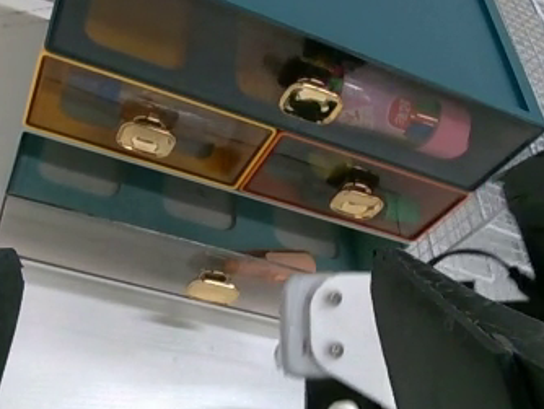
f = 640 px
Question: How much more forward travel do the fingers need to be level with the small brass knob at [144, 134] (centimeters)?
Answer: 21.6 centimeters forward.

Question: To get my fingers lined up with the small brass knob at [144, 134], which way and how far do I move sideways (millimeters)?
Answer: 41 millimeters left to line up with the small brass knob at [144, 134].

